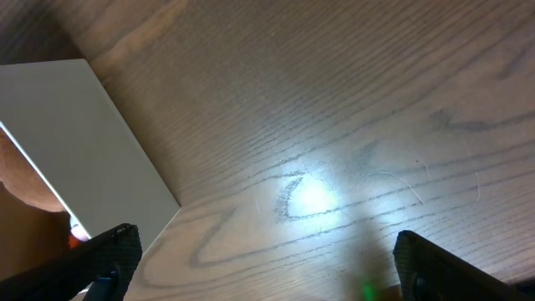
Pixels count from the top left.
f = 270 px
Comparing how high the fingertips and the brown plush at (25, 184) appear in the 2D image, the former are lower.
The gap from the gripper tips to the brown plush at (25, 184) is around 23.2 cm.
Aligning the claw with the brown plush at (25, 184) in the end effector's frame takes 19.7 cm to the left and 4.6 cm down.
